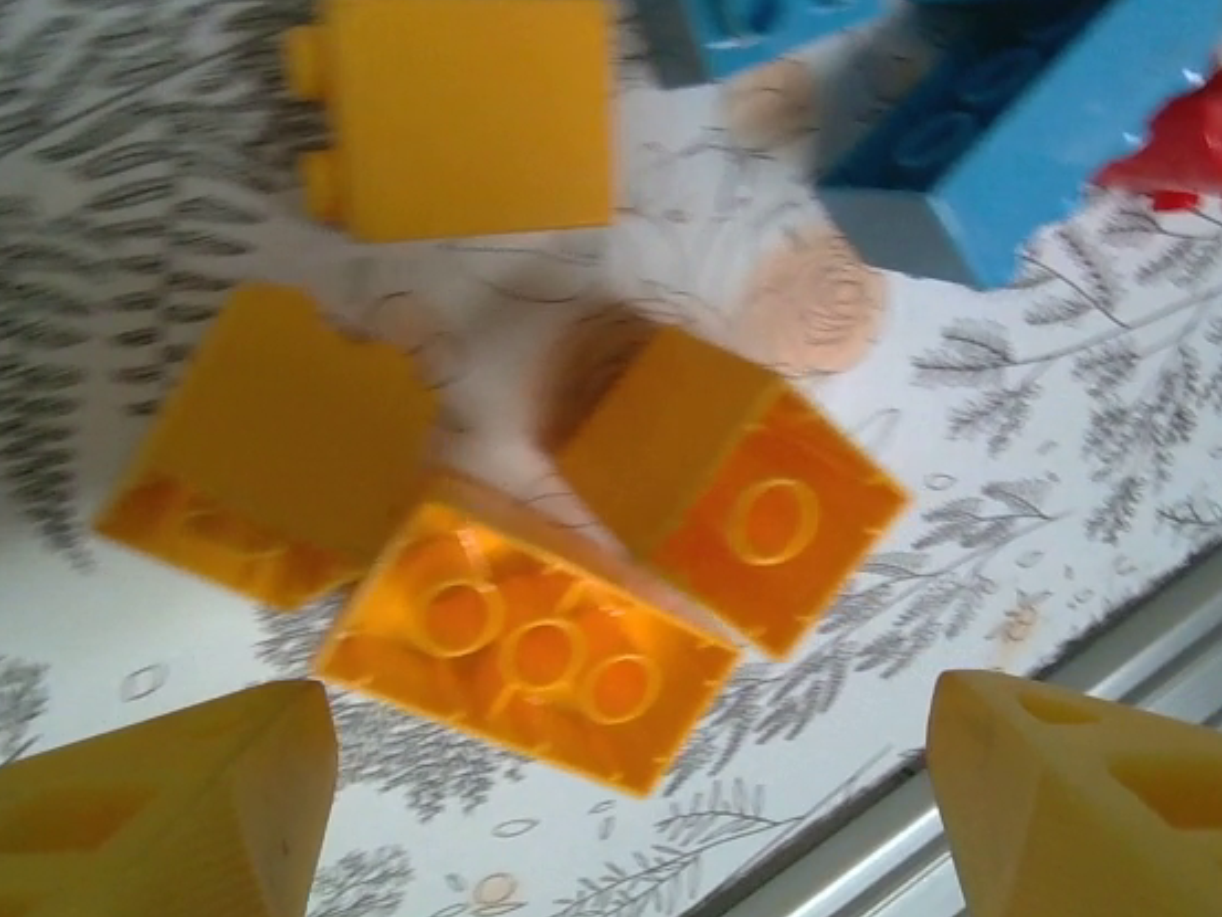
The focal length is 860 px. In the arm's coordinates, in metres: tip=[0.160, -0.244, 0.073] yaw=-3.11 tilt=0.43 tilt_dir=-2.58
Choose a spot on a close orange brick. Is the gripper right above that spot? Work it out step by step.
Close orange brick: pixel (703, 462)
Going straight down, the gripper lands at: (524, 558)
Error right in the picture ≈ 0.019 m
Error up in the picture ≈ 0.020 m
Picture right, in the arm's axes = (cos(yaw), sin(yaw)) = (cos(-3.11), sin(-3.11)) = (-1.000, -0.032)
Picture up, in the arm's axes = (-sin(yaw), cos(yaw)) = (0.032, -1.000)
Move = error right × picture right + error up × picture up = 0.019 × (-1.000, -0.032) + 0.020 × (0.032, -1.000) = (-0.018, -0.021) m
New position = tip + move = (0.160, -0.244) + (-0.018, -0.021) = (0.142, -0.265) m
Distance to move = √((-0.018)² + (-0.021)²) = 0.028 m
Lined up (within 0.02 m)? 0.028 ≥ 0.02, so no
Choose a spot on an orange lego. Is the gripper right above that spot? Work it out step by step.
Orange lego: pixel (277, 469)
Going straight down, the gripper lands at: (524, 558)
Error right in the picture ≈ -0.034 m
Error up in the picture ≈ 0.023 m
Picture right, in the arm's axes = (cos(yaw), sin(yaw)) = (cos(-3.11), sin(-3.11)) = (-1.000, -0.032)
Picture up, in the arm's axes = (-sin(yaw), cos(yaw)) = (0.032, -1.000)
Move = error right × picture right + error up × picture up = -0.034 × (-1.000, -0.032) + 0.023 × (0.032, -1.000) = (0.035, -0.022) m
New position = tip + move = (0.160, -0.244) + (0.035, -0.022) = (0.195, -0.266) m
Distance to move = √(0.035² + (-0.022)²) = 0.041 m
Lined up (within 0.02 m)? 0.041 ≥ 0.02, so no
